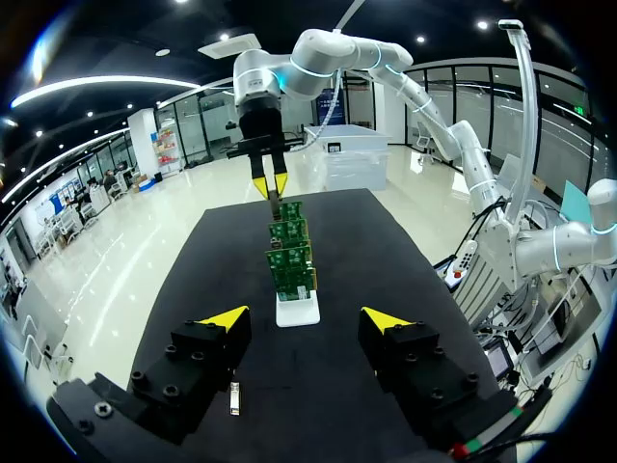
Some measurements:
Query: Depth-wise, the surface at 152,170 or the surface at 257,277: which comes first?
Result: Looks like the surface at 257,277.
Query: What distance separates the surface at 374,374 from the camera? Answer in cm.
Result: About 24.8cm from the camera.
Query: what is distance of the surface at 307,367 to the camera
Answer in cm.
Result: The surface at 307,367 sits about 27.1cm away.
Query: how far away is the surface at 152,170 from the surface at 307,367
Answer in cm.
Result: I'd say 642.9cm.
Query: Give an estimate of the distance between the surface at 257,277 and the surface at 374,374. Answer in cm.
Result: Somewhere around 32.2cm.
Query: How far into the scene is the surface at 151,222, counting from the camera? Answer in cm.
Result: The surface at 151,222 sits about 256.5cm away.
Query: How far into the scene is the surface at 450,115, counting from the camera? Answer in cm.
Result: Looks like 303.7cm.
